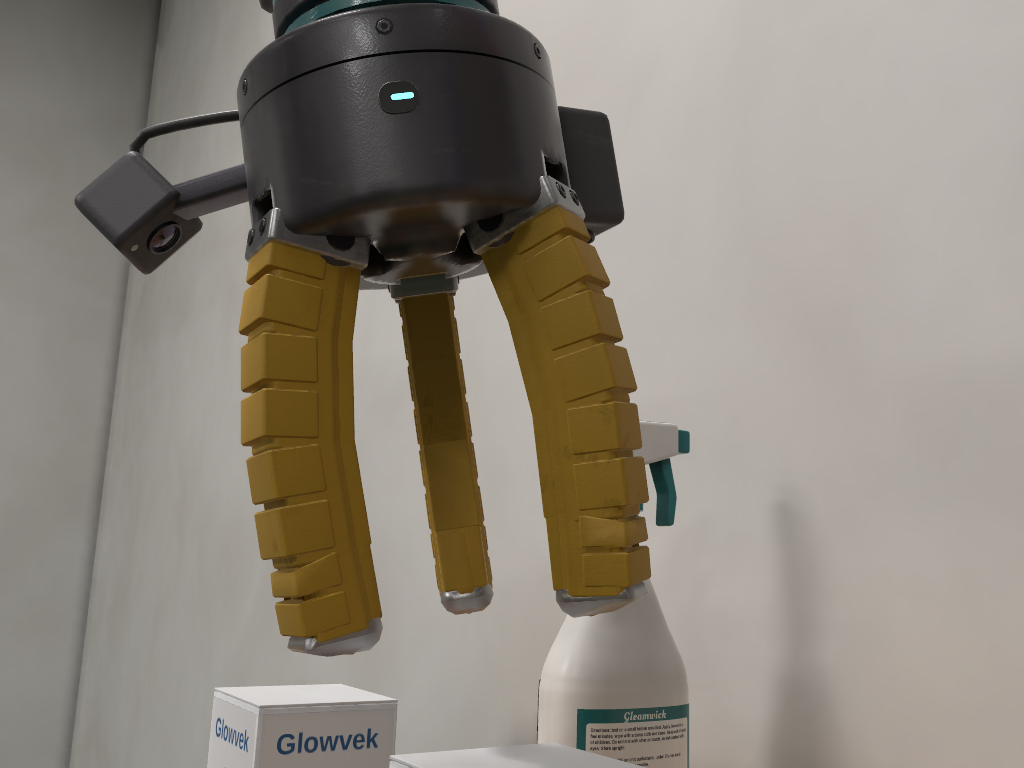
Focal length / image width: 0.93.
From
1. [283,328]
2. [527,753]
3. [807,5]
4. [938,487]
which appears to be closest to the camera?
[283,328]

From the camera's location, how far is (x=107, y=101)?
9.925ft

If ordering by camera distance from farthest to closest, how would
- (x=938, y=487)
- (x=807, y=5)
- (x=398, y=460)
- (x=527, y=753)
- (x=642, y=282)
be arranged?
(x=398, y=460), (x=642, y=282), (x=807, y=5), (x=938, y=487), (x=527, y=753)

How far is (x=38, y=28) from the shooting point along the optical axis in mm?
2942

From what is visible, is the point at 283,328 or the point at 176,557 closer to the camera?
the point at 283,328

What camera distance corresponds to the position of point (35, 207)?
9.392 feet

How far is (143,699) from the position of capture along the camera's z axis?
6.957 ft

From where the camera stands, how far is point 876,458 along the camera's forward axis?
2.077 ft

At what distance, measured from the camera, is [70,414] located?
9.293 feet

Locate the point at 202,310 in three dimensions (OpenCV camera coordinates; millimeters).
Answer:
(-698, -166, 2161)

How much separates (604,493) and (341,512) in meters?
0.063

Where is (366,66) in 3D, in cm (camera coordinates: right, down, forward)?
(-3.4, -7.5, 22.6)

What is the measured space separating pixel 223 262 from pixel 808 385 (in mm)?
1634

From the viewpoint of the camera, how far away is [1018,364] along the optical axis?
561 mm

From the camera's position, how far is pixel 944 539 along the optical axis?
58.5 centimetres

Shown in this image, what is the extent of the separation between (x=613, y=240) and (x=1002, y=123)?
1.244ft

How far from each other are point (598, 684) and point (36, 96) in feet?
9.732

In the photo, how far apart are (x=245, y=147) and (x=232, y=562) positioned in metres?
1.590

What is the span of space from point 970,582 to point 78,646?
2.737 metres

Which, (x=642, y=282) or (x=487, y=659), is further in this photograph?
(x=487, y=659)

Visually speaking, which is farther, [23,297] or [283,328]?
[23,297]

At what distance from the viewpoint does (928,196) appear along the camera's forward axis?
627 millimetres

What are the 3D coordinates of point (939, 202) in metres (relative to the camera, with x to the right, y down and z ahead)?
(0.277, -0.117, 0.620)
